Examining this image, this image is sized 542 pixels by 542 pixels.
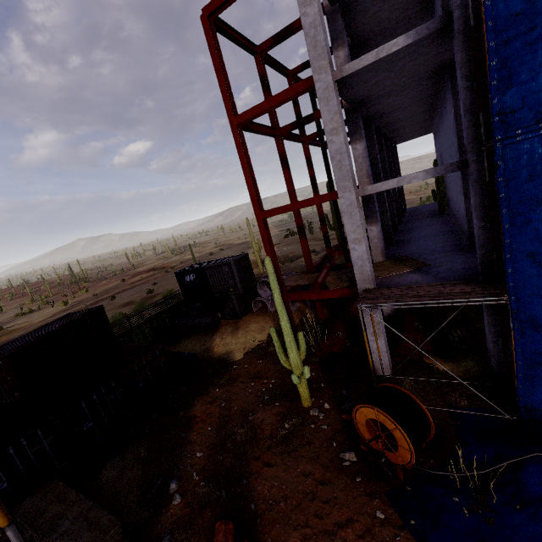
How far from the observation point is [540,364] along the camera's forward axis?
7340 mm

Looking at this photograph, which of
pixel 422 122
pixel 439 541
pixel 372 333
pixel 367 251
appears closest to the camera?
pixel 439 541

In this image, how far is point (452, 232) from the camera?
16375mm

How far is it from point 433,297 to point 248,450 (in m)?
8.06

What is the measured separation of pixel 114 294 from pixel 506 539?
258ft

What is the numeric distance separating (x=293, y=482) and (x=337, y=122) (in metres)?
11.7

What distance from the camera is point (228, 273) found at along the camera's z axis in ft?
68.3

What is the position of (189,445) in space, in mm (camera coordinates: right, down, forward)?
(-3216, 6882, 10664)

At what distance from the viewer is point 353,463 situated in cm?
821

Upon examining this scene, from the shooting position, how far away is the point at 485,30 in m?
5.91

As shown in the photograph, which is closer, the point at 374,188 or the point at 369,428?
the point at 369,428

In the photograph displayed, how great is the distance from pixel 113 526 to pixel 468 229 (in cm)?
1644

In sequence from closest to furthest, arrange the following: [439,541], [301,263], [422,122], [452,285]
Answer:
[439,541]
[452,285]
[422,122]
[301,263]

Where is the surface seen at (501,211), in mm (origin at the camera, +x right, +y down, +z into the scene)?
(5728, -1482, 6727)

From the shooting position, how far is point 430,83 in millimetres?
12523

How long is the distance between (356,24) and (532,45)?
10.9 meters

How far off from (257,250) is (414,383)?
37.2m

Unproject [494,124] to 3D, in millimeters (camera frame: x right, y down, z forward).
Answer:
(5198, -3403, 6312)

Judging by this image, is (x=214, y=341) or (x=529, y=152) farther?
(x=214, y=341)

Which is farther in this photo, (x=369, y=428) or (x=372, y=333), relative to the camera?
(x=372, y=333)

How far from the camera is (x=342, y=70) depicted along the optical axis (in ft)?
29.9

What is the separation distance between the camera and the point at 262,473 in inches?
338

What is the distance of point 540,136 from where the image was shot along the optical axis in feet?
19.7
